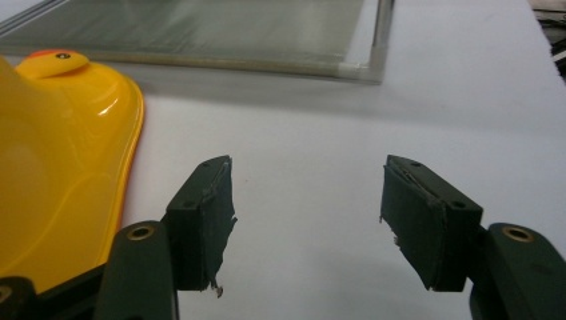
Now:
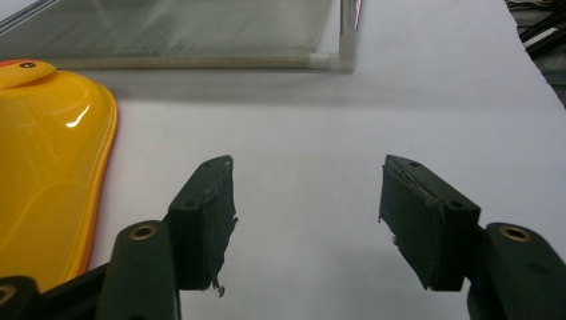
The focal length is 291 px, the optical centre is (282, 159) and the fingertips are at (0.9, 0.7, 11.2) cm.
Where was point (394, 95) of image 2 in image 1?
[422, 110]
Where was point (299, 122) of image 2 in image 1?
[324, 129]
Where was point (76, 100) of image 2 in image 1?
[106, 93]
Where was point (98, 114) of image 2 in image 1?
[126, 107]
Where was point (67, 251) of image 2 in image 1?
[95, 243]
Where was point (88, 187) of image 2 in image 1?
[117, 181]
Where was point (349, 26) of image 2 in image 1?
[382, 38]
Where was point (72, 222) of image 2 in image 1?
[100, 214]
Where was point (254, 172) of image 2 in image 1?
[268, 175]
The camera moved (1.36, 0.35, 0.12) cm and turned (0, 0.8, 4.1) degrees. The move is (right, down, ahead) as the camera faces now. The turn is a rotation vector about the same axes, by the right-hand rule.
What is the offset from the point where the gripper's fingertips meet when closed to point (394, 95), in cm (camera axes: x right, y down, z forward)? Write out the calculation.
In image 1: (422, 110)
Lens distortion: small
Corrected for the turn = (422, 110) rotated by (0, -0.8, -4.1) degrees = (413, 101)
Shift in x = 413 − 394 = 19 px
Pixels from centre = 413 − 282 = 131 px
Depth = (focal length × move right − pixels from centre × move ahead) / shift = (291 × 1.36 − 131 × 0.12) / 19 = (395.76 − 15.72) / 19 = 380.04 / 19 = 20.0 cm
Right of the camera = (x − centre x) × depth / focal length = (394 − 282) × 20.0 / 291 = 7.7 cm
Down from the camera = (y − centre y) × depth / focal length = (95 − 159) × 20.0 / 291 = -4.4 cm
From the fingertips = (right, down, depth) − fingertips = (7.7, -4.4, 20.0) − (0.9, 0.7, 11.2) = (6.8, -5.1, 8.8) cm
Would closing now pinch that exact spot? no
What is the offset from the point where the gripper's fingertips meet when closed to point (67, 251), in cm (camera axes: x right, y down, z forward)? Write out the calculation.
In image 1: (95, 243)
Lens distortion: small
Corrected for the turn = (95, 243) rotated by (0, -0.8, -4.1) degrees = (96, 257)
Shift in x = 96 − 67 = 29 px
Pixels from centre = 96 − 282 = -186 px
Depth = (focal length × move right − pixels from centre × move ahead) / shift = (291 × 1.36 − (-186) × 0.12) / 29 = (395.76 − (-22.32)) / 29 = 418.08 / 29 = 14.4 cm
Right of the camera ≈ -10.8 cm
Down from the camera ≈ 4.6 cm
From the fingertips = (right, down, depth) − fingertips = (-10.8, 4.6, 14.4) − (0.9, 0.7, 11.2) = (-11.7, 3.9, 3.2) cm
Would closing now pinch that exact spot? no
